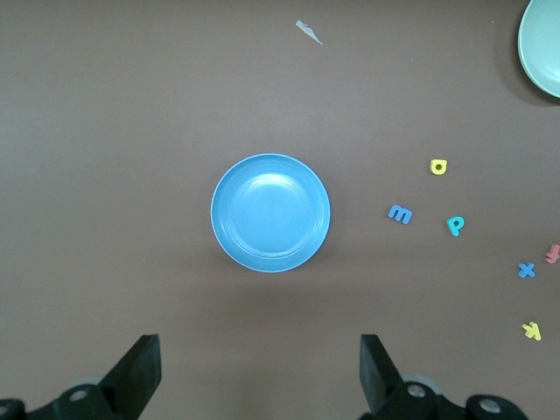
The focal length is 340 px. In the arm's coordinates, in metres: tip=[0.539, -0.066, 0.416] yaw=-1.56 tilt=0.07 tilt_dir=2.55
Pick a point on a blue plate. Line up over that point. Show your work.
Blue plate: at (271, 207)
Where the gripper would land: (286, 214)
Error right in the image ≈ -0.025 m
Error up in the image ≈ 0.013 m
Image right, in the arm's axes = (cos(yaw), sin(yaw)) = (cos(-1.56), sin(-1.56)) = (0.011, -1.000)
Image up, in the arm's axes = (-sin(yaw), cos(yaw)) = (1.000, 0.011)
Move = error right × image right + error up × image up = -0.025 × (0.011, -1.000) + 0.013 × (1.000, 0.011) = (0.013, 0.025) m
Target = tip + move = (0.539, -0.066) + (0.013, 0.025) = (0.552, -0.041) m
Distance to move = √(0.013² + 0.025²) = 0.028 m
Lined up before moving (within 0.02 m)? 0.028 ≥ 0.02, so no
